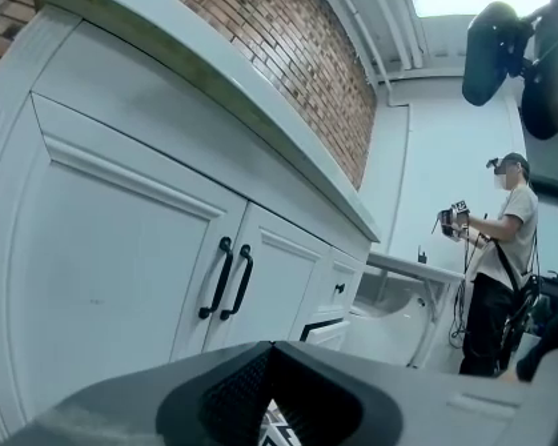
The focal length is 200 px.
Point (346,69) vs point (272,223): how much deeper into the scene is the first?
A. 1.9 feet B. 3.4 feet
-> B
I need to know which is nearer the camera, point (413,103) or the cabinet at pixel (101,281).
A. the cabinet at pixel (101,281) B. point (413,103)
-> A
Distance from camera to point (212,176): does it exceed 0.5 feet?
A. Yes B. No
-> A
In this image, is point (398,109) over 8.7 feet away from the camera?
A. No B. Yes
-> A
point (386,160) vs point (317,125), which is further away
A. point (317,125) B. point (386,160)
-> B
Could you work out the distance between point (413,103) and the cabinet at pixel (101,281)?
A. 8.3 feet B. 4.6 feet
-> A
